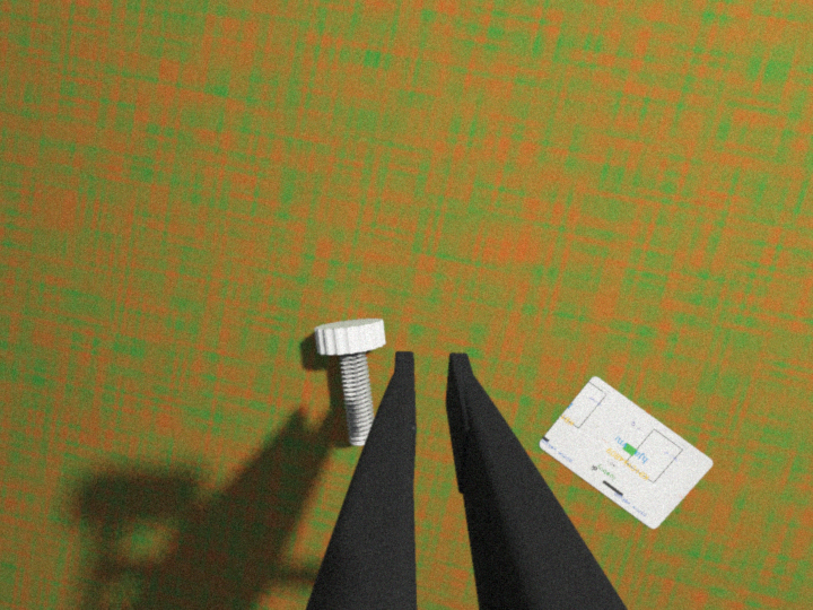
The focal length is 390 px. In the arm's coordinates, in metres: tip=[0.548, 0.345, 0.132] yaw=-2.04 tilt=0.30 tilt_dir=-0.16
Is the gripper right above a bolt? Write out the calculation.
Bolt: at (353, 367)
Going straight down, the gripper lands at: (434, 330)
Gap right in the picture ≈ -0.043 m
Gap up in the picture ≈ -0.019 m
Picture right, in the arm's axes = (cos(yaw), sin(yaw)) = (cos(-2.04), sin(-2.04)) = (-0.452, -0.892)
Picture up, in the arm's axes = (-sin(yaw), cos(yaw)) = (0.892, -0.452)
Move = gap right × picture right + gap up × picture up = -0.043 × (-0.452, -0.892) + (-0.019) × (0.892, -0.452) = (0.002, 0.047) m
Goal = tip + move = (0.548, 0.345) + (0.002, 0.047) = (0.550, 0.392) m
Length of the move = √(0.002² + 0.047²) = 0.047 m
Lined up (within 0.02 m)? 0.047 ≥ 0.02, so no
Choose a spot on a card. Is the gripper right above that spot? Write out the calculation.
Card: at (624, 452)
Going straight down, the gripper lands at: (434, 330)
Gap right in the picture ≈ 0.115 m
Gap up in the picture ≈ -0.068 m
Picture right, in the arm's axes = (cos(yaw), sin(yaw)) = (cos(-2.04), sin(-2.04)) = (-0.452, -0.892)
Picture up, in the arm's axes = (-sin(yaw), cos(yaw)) = (0.892, -0.452)
Move = gap right × picture right + gap up × picture up = 0.115 × (-0.452, -0.892) + (-0.068) × (0.892, -0.452) = (-0.113, -0.072) m
Goal = tip + move = (0.548, 0.345) + (-0.113, -0.072) = (0.435, 0.273) m
Length of the move = √((-0.113)² + (-0.072)²) = 0.134 m
Lined up (within 0.02 m)? 0.134 ≥ 0.02, so no
